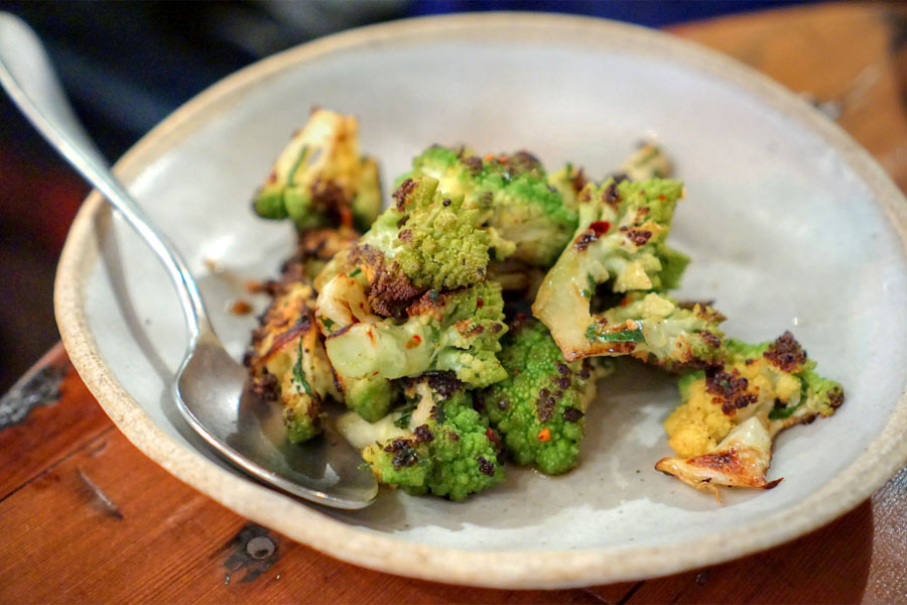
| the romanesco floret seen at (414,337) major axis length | 44 mm |
